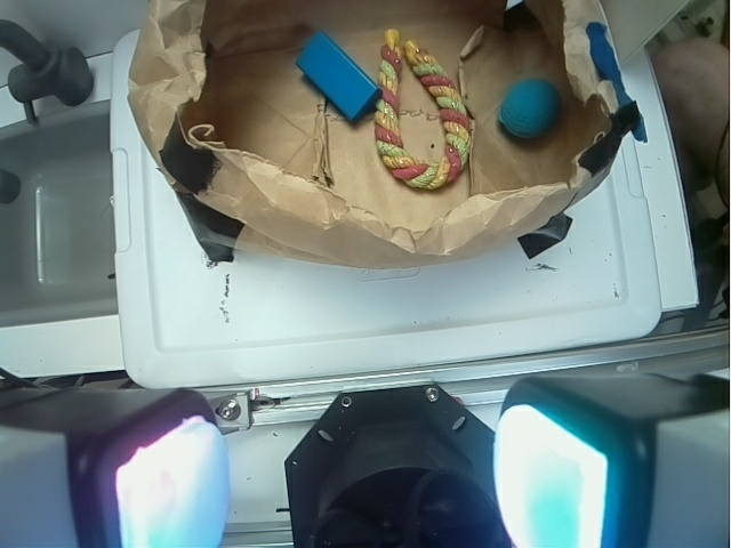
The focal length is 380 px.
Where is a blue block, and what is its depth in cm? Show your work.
Position in the image: (337, 74)
Edge pixels: (306, 46), (370, 110)
Size in pixels = √((370 − 306)² + (110 − 46)²) = 91 px
Real size ≈ 6.5 cm
Depth = focal length × real size / size in pixels = 380 × 6.5 / 91 = 27.1 cm
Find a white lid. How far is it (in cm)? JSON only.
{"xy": [377, 309], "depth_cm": 27.1}
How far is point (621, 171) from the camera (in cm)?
27.0
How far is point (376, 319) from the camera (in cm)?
27.1
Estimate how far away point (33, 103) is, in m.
0.310
